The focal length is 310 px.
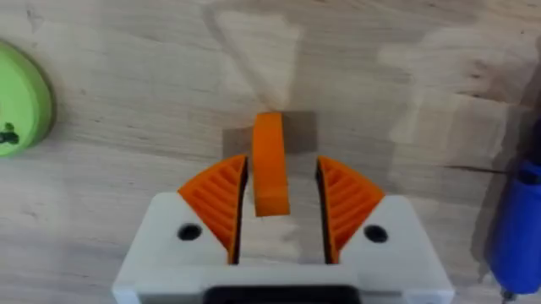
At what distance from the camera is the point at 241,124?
0.813 feet

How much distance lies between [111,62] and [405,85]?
0.22 meters

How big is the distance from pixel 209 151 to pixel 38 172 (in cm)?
14.7

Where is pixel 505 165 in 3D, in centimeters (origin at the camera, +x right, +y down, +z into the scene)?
(19.7, 1.6, 26.2)

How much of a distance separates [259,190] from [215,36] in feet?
0.39

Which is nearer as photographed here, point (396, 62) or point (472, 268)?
point (396, 62)

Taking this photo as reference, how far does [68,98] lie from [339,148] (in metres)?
0.22

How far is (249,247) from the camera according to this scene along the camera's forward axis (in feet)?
0.95

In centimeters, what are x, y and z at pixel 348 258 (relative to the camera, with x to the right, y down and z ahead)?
(3.1, 4.7, 13.0)

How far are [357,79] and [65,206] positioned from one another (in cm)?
27.1

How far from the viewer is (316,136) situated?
252mm

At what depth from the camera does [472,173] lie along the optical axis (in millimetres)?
265

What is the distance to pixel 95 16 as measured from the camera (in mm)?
218

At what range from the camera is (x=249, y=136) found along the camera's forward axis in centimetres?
25.1

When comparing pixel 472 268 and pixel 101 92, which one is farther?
pixel 472 268

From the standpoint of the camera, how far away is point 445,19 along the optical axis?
221mm

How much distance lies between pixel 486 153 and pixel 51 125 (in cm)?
35.6

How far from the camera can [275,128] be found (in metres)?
0.21

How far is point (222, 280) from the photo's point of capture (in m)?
0.11

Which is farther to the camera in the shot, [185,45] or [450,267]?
[450,267]

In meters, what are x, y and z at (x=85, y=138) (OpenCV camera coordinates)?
(-0.153, -0.007, 0.251)
